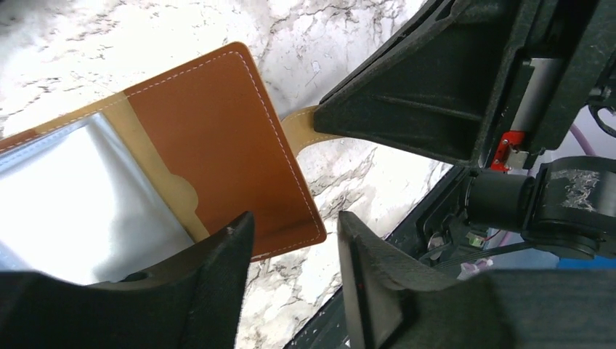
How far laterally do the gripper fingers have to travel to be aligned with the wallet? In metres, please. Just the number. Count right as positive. -0.060
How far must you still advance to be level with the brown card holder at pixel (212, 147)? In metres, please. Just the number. 0.022
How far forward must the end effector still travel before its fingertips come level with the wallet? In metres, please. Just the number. 0.020
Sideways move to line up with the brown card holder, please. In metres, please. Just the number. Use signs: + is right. -0.037
